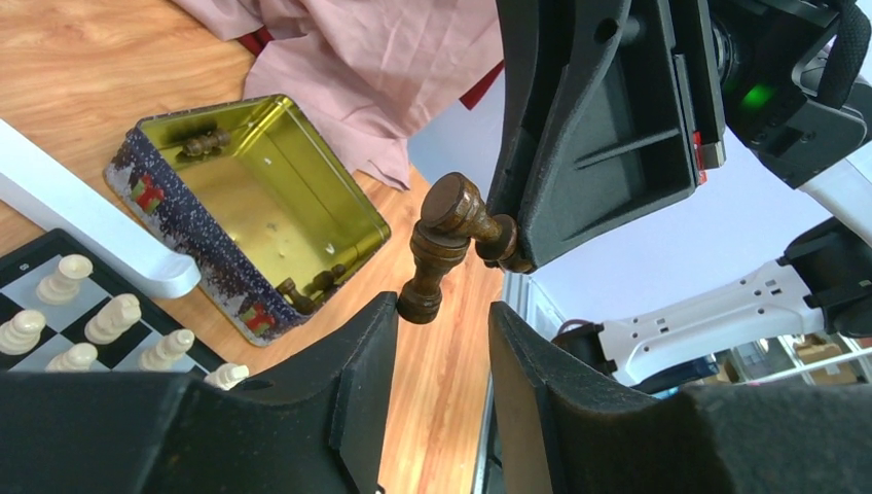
How far forward is the board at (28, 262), measured from the fingertips along where the gripper points?
A: 9 cm
B: 6 cm
C: 4 cm
D: 13 cm
Answer:
B
How far must I translate sideways so my jaws align with the board?
A: left: 22 cm
B: right: 22 cm
Answer:
A
